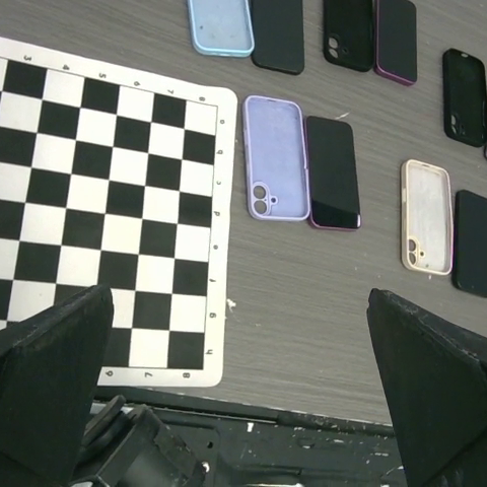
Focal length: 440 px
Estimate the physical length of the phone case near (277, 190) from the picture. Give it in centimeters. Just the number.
15.2
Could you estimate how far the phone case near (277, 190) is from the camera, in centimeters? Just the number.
51.6
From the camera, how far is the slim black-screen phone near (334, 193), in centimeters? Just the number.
53.9
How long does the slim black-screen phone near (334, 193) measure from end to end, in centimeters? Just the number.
14.3
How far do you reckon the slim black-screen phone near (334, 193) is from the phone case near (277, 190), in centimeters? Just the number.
7.5
